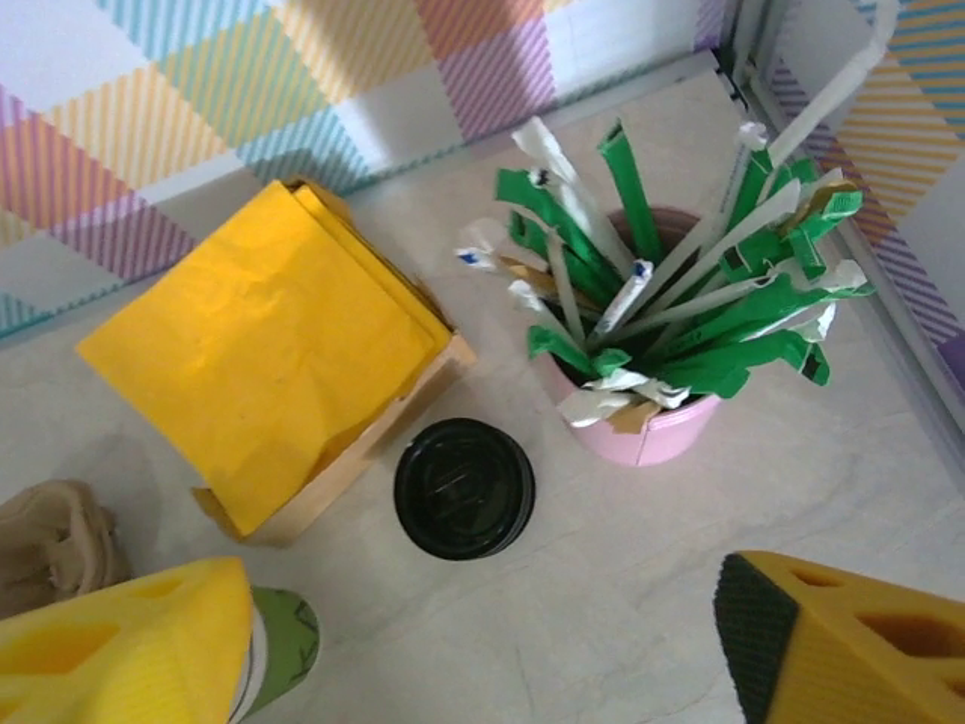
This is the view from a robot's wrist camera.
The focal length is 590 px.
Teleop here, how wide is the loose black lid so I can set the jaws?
Roughly 0.093 m.
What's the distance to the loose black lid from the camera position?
Roughly 0.395 m.
